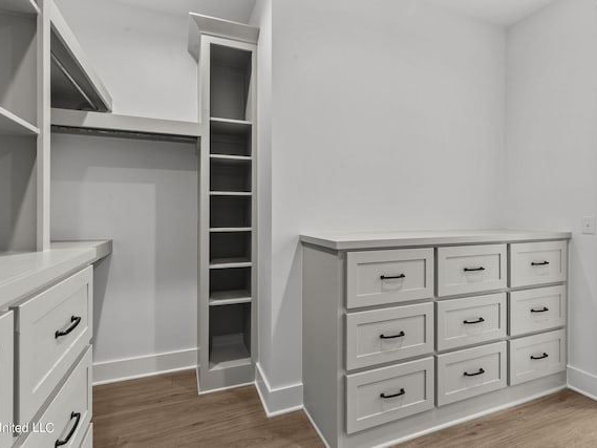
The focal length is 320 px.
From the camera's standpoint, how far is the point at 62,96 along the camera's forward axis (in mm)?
2085

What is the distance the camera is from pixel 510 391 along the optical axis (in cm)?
188

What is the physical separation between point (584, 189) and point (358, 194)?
144cm

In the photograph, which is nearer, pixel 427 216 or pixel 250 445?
pixel 250 445

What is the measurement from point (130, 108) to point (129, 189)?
1.87 feet

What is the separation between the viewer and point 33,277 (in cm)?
71

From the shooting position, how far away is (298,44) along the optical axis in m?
1.90

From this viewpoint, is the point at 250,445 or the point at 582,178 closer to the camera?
the point at 250,445

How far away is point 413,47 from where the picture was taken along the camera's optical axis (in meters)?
2.21

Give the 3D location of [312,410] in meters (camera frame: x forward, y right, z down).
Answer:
(1.73, 0.07, 1.02)

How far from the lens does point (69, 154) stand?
6.84 feet

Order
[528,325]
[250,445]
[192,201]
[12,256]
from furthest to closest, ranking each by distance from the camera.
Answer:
[192,201]
[528,325]
[250,445]
[12,256]

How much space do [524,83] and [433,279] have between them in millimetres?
1846

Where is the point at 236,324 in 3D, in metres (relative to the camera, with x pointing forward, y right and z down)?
(2.47, -0.48, 0.78)

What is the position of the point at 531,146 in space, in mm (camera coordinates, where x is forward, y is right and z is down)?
(2363, 1722, -574)

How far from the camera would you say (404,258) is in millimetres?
1567

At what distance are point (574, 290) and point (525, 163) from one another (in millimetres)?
952

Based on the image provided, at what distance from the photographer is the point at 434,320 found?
5.41ft

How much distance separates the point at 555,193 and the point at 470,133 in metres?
0.70

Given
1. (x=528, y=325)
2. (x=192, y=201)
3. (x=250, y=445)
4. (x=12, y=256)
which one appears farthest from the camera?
(x=192, y=201)

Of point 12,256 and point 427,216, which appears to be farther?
point 427,216

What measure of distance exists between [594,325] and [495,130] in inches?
58.7

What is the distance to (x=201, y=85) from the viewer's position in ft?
6.59
